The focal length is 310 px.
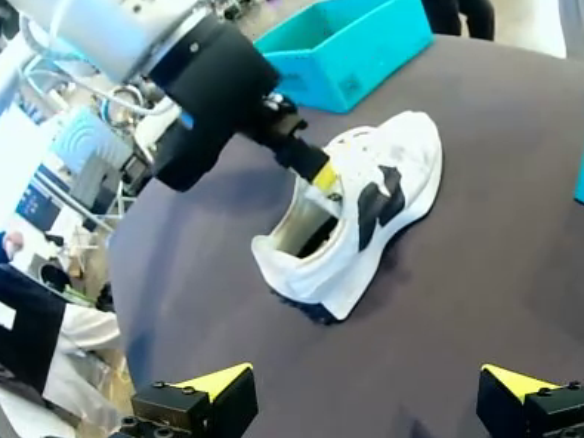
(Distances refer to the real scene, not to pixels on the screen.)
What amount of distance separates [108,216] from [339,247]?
9.364 feet

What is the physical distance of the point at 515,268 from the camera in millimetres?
245

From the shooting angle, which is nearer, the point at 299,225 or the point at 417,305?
the point at 417,305

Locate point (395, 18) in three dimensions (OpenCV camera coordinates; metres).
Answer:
(0.172, -0.402, 0.496)

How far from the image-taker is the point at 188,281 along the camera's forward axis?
526 millimetres

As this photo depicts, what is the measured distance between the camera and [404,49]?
543 millimetres

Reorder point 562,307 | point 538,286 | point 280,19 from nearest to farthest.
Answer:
point 562,307, point 538,286, point 280,19

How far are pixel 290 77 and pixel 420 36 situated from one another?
0.290 m

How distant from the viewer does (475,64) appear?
0.455 m

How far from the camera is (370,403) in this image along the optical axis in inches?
10.06

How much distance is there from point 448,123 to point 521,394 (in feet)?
1.398

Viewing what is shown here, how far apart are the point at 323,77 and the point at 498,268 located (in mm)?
413

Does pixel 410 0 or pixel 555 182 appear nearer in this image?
pixel 555 182

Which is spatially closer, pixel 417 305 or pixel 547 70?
pixel 417 305

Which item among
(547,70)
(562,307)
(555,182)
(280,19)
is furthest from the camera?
(280,19)

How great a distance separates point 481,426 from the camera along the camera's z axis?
0.185 m

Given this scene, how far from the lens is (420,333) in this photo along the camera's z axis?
0.268m

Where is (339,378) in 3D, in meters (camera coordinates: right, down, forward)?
(0.043, 0.163, 0.289)

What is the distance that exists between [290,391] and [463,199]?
300 mm

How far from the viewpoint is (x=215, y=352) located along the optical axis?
0.404 meters

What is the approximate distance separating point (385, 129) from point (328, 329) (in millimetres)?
237

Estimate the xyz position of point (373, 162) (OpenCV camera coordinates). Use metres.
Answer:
(0.080, -0.058, 0.302)

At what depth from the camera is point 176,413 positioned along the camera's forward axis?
6.9 centimetres
